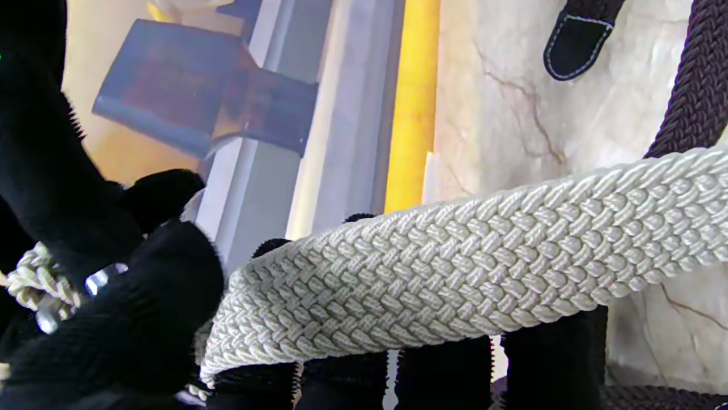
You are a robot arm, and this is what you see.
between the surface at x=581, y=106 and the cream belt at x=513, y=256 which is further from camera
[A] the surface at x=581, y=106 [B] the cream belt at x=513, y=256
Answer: [A] the surface at x=581, y=106
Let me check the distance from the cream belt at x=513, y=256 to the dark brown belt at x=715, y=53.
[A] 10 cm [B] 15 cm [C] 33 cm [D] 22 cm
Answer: [B] 15 cm
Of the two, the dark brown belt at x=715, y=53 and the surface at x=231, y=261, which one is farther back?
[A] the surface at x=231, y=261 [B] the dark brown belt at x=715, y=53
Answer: [A] the surface at x=231, y=261
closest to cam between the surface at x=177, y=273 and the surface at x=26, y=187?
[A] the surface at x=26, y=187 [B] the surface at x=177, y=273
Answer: [B] the surface at x=177, y=273
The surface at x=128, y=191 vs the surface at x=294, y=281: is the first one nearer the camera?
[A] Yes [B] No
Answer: [B] No
